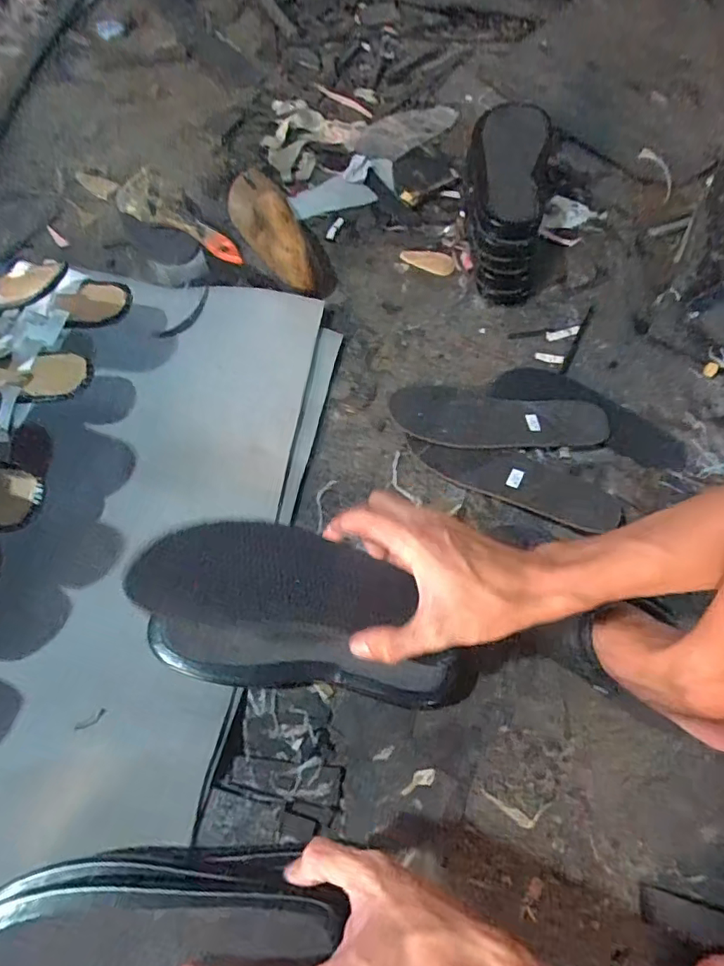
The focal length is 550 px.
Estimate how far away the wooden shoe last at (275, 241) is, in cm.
72.4
